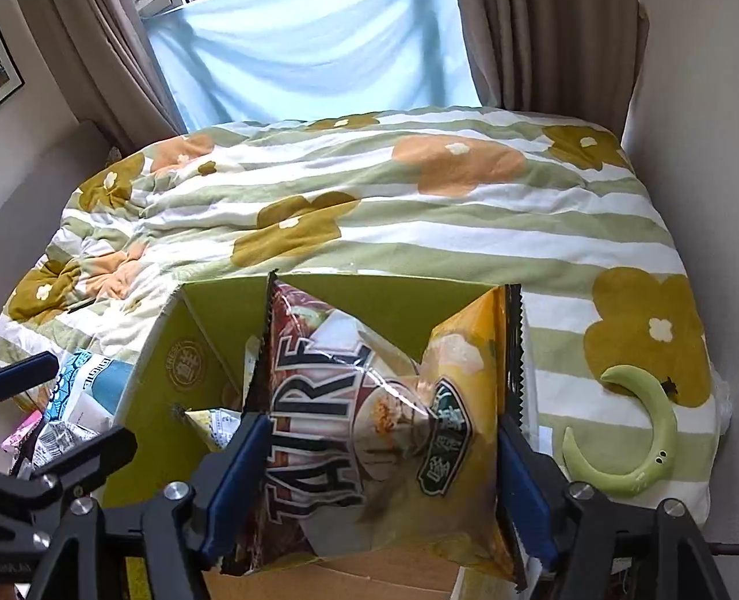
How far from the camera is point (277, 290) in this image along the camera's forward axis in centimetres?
13.0

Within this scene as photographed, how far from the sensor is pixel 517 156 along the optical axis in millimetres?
672

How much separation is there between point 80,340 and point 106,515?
96.5cm

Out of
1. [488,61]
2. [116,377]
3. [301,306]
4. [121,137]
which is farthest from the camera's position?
[121,137]

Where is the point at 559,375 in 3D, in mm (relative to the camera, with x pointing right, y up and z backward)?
(266, -102, -434)

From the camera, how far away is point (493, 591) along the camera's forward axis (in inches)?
4.61

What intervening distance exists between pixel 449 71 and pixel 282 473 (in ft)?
4.32

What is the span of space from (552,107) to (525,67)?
7.20 inches

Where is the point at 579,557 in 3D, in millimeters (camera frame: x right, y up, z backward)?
(43, -51, -47)

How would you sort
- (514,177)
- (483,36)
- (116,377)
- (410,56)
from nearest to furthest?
(116,377), (514,177), (483,36), (410,56)

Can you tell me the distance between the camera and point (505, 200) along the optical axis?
64.9 centimetres

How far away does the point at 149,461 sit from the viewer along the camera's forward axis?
0.660 ft

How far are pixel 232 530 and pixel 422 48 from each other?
132.3 cm

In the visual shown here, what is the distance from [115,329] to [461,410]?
2.950ft

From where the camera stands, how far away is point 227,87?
1176mm

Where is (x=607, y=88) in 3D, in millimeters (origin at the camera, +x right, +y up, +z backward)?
(720, 674, -754)

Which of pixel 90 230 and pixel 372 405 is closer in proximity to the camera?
pixel 372 405

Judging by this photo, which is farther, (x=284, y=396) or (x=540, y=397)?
(x=540, y=397)

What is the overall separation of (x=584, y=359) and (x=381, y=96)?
1.13 metres

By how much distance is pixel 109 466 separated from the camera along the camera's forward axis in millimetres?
98

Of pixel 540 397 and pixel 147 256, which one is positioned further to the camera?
pixel 147 256

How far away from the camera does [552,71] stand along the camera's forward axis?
2.692ft

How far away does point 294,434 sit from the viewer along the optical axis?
0.317 feet
